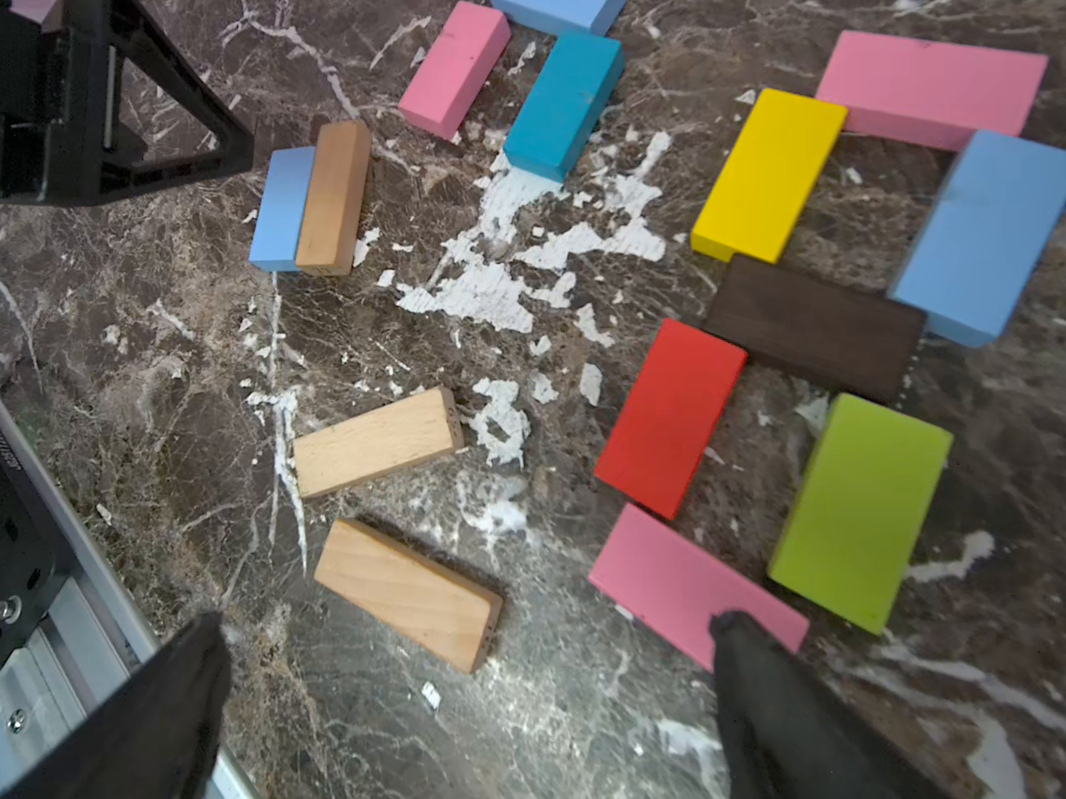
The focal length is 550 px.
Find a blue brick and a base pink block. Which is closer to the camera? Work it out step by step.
Blue brick: at (1009, 182), depth: about 17.3 cm
Base pink block: at (436, 100), depth: about 26.7 cm
Comparison: 17.3 < 26.7
Answer: blue brick
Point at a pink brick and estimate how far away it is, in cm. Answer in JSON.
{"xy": [916, 91], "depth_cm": 19.0}
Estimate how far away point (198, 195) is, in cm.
33.6
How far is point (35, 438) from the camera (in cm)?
33.6
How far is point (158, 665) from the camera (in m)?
0.080
